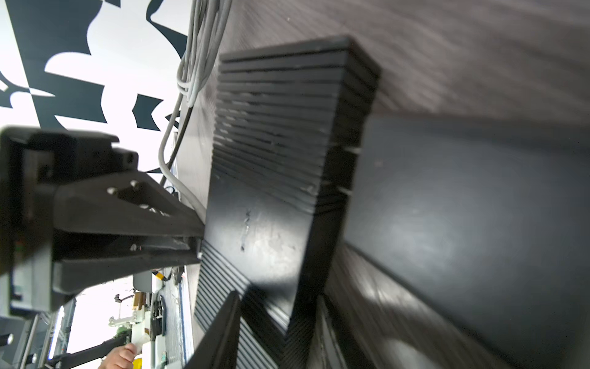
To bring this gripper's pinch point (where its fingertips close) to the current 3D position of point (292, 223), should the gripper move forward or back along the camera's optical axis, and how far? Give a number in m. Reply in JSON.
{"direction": "back", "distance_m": 0.020}

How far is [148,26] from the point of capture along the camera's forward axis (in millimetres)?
459

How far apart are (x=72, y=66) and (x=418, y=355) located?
0.708 metres

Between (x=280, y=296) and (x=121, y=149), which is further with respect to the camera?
(x=121, y=149)

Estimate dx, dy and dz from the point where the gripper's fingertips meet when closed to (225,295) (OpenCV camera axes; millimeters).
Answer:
(-27, 1, 10)

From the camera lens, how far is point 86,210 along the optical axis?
0.108 m

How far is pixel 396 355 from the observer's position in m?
0.070

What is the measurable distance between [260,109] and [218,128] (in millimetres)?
32

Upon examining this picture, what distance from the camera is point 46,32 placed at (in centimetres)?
40.8

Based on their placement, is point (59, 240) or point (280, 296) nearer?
point (280, 296)

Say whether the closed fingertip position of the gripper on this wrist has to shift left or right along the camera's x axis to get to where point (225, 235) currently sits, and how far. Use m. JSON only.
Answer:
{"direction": "left", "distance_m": 0.027}

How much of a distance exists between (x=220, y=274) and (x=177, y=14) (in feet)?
1.884

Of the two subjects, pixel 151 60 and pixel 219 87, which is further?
pixel 151 60

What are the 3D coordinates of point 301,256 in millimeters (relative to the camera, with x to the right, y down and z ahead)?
(7, 23, 73)

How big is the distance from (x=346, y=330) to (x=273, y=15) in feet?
0.560

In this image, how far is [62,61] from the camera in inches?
17.55

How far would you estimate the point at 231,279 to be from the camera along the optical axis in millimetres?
100

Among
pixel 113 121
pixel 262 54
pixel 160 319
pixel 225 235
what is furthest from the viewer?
pixel 160 319

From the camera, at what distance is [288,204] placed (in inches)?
2.96

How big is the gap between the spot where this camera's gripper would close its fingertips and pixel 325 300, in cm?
2.2

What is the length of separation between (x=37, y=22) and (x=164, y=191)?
54.1 centimetres

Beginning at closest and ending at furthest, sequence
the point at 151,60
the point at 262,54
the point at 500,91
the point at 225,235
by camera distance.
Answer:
the point at 500,91
the point at 262,54
the point at 225,235
the point at 151,60

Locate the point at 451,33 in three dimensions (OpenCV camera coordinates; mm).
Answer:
(49, -41, 59)

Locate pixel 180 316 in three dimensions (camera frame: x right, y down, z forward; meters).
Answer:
(-0.199, 0.239, 0.406)

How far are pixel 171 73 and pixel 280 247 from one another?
24.22 inches

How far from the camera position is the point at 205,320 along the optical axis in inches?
4.65

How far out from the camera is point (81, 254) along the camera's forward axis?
11.7 centimetres
